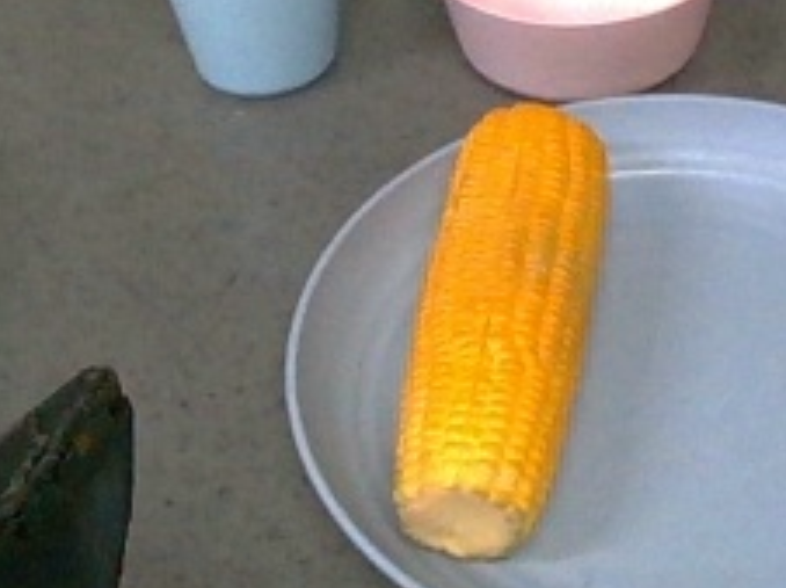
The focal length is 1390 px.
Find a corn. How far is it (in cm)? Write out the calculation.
Position in the image: (502, 318)
Edge pixels: (420, 316), (584, 347)
Apparent span = √((584 - 420)² + (347 - 316)²) = 167 px
True span ≈ 4.6 cm
Depth = focal length × true span / apparent span = 1390 × 4.6 / 167 = 38.3 cm
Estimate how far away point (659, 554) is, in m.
0.363
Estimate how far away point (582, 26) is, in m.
0.510
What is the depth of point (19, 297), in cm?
45.5
